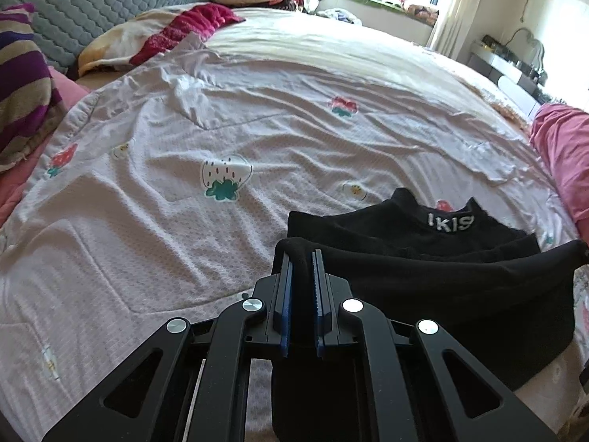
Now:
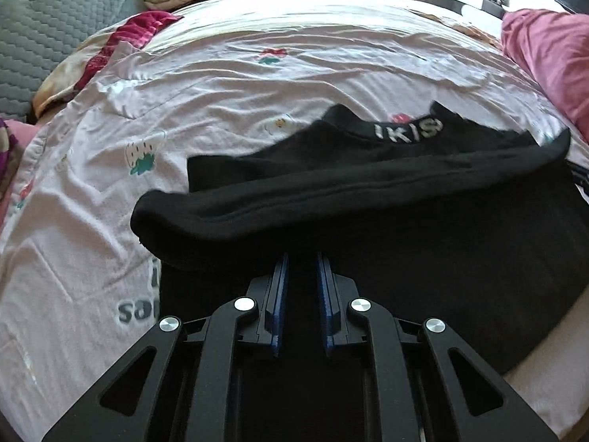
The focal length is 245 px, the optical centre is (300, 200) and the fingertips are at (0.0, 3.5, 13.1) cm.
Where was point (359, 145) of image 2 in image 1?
[416, 229]
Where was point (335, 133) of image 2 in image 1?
[402, 216]
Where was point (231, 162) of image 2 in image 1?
[332, 229]
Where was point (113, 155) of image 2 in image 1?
[184, 166]
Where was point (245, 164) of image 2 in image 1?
[345, 233]
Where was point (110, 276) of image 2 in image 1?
[186, 299]
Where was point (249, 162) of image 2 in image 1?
[348, 232]
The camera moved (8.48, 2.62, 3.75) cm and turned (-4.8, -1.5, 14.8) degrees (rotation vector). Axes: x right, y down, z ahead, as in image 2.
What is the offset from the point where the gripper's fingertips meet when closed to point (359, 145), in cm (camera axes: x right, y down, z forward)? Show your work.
Same point in image 1: (416, 229)
Lens distortion: too large to triangulate
Estimated depth ≈ 20.9 cm
Right of the camera ≈ 5.2 cm
Down from the camera ≈ -4.9 cm
Offset = (right, down, depth) - fingertips = (5.2, -4.9, 20.9) - (0.0, 3.5, 13.1) = (5.2, -8.4, 7.8) cm
Is that point where the fingertips would close? no
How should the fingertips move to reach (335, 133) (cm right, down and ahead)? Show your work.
Same point in image 1: (402, 216)
Lens distortion: too large to triangulate
Estimated depth ≈ 21.0 cm
Right of the camera ≈ 3.1 cm
Down from the camera ≈ -5.9 cm
Offset = (right, down, depth) - fingertips = (3.1, -5.9, 21.0) - (0.0, 3.5, 13.1) = (3.1, -9.4, 7.9) cm
Is that point where the fingertips would close? no
